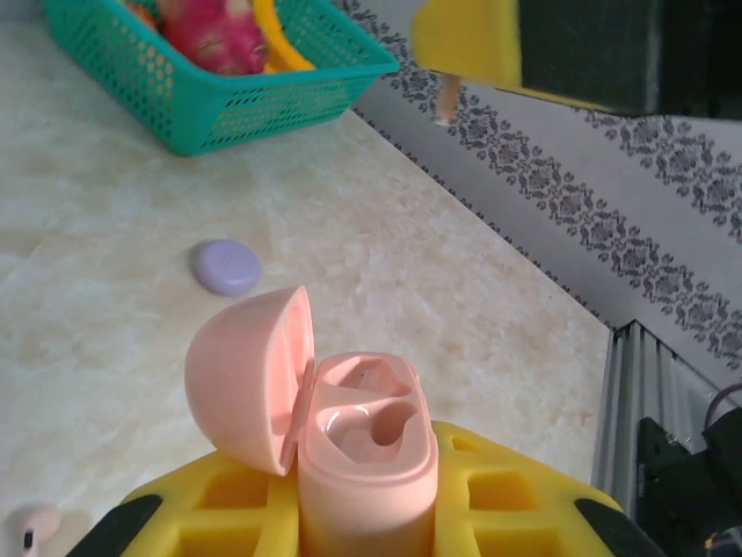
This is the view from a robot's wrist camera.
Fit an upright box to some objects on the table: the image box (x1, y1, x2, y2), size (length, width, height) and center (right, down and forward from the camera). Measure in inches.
- purple round object: [194, 239, 261, 296]; [1.9, 1.6, 0.8]; [-4.4, -0.2, 13.9] in

